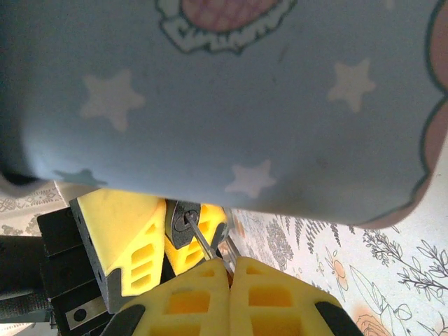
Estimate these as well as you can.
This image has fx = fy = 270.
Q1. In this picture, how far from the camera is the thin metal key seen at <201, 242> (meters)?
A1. About 0.115 meters from the camera.

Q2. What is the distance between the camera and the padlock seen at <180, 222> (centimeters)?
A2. 10.5 centimeters or so.

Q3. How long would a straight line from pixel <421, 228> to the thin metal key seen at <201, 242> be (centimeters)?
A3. roughly 8.3 centimeters

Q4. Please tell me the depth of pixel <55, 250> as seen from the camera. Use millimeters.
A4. Roughly 145 millimeters from the viewpoint.

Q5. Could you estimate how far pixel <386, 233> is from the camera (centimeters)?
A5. Maybe 11.6 centimeters.

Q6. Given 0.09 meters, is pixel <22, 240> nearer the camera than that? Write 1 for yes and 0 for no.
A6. 0

